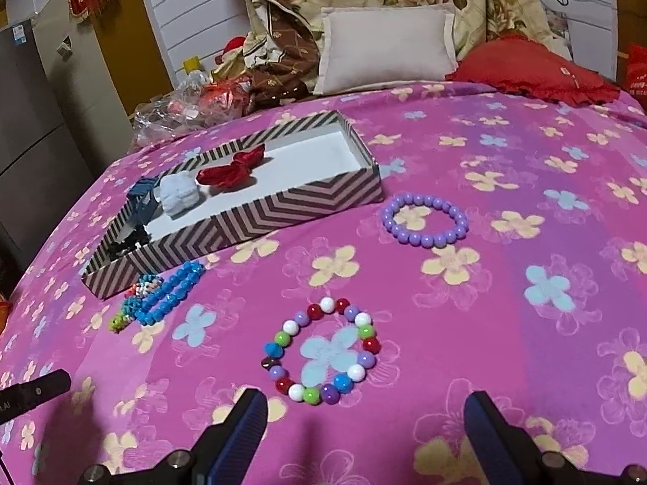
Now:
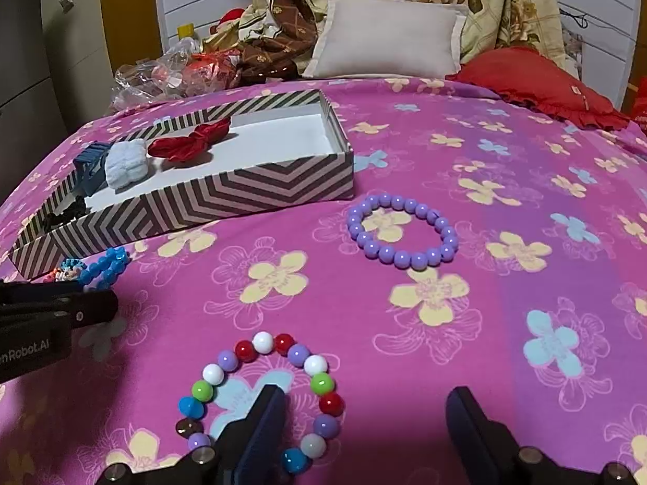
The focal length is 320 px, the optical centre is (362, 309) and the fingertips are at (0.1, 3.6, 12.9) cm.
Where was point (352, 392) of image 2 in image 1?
[401, 334]
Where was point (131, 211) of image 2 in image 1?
[203, 230]
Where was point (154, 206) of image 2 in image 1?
[223, 224]
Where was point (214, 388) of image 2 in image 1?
[291, 337]
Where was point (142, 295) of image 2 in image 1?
[226, 293]
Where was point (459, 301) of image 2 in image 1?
[473, 266]
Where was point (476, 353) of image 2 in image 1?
[488, 300]
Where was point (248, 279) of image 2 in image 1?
[313, 269]
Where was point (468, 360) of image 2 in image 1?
[483, 305]
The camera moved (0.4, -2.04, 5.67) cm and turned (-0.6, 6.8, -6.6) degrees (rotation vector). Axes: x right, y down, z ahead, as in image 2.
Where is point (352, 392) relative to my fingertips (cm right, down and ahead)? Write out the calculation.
Match in image 1: (401, 334)
Lens distortion: small
Without the rotation = (401, 334) rotated by (0.6, -6.8, 6.6) degrees = (360, 333)
Parallax in y = 333 - 392 = -59 px
Pixels from centre = 333 - 309 = 24 px
Depth = (focal length · move down - pixels from centre · move ahead) / parallax = (320 · (-2.04) - 24 · 5.67) / (-59) = (-652.8 - 136.08) / (-59) = -788.88 / (-59) = 13.4 cm
Right of the camera = (x - centre x) · depth / focal length = (352 - 362) · 13.4 / 320 = -0.4 cm
Down from the camera = (y - centre y) · depth / focal length = (392 - 309) · 13.4 / 320 = 3.5 cm
From the fingertips = (right, down, depth) - fingertips = (-0.4, 3.5, 13.4) - (0.1, 3.6, 12.9) = (-0.5, -0.1, 0.5) cm
Between the fingers? yes
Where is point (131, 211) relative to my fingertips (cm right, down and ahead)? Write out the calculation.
Match in image 1: (203, 230)
Lens distortion: too large to triangulate
Depth ≈ 17.2 cm
Right of the camera ≈ -16.1 cm
Down from the camera ≈ -6.9 cm
From the fingertips = (right, down, depth) - fingertips = (-16.1, -6.9, 17.2) - (0.1, 3.6, 12.9) = (-16.2, -10.5, 4.3) cm
Between the fingers? no
